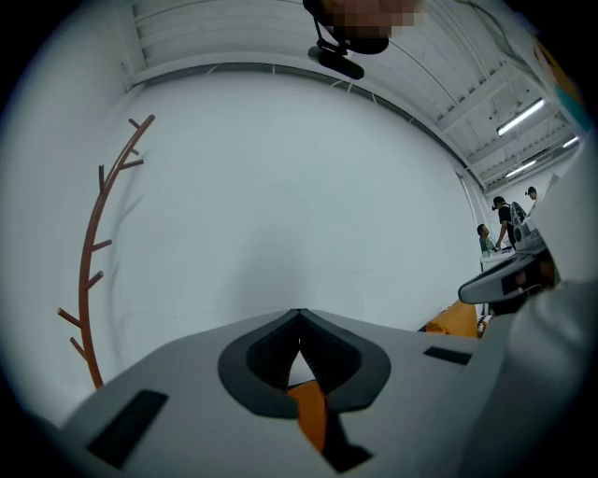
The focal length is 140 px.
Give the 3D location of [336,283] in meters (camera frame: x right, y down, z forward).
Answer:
(0.131, 0.151, 0.469)

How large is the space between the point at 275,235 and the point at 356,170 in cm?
52.8

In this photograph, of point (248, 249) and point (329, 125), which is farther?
point (329, 125)

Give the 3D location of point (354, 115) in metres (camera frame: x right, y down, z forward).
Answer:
(0.418, -0.945, 0.818)

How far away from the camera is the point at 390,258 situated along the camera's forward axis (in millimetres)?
558

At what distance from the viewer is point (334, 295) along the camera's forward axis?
45.7 centimetres

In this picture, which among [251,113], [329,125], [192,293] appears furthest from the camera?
[329,125]

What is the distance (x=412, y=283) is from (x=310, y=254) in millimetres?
549

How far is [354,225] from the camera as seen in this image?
54.6 cm

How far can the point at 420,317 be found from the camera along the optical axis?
1.766ft

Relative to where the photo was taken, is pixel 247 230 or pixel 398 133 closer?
pixel 247 230

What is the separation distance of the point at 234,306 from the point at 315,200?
45.9cm

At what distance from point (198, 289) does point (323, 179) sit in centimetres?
61.0

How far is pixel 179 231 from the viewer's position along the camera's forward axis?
0.379 m

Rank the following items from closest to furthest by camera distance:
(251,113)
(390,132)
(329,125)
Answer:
(251,113) → (329,125) → (390,132)

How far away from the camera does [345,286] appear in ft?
1.556

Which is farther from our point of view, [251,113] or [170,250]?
[251,113]

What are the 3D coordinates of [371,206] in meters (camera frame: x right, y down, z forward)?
(0.332, -0.153, 0.599)

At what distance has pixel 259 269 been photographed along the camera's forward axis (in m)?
0.419

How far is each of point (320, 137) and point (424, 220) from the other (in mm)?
786

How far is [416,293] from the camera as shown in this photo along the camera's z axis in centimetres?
55.9

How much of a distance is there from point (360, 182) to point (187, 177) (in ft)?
2.431

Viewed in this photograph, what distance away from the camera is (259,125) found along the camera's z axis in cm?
56.2
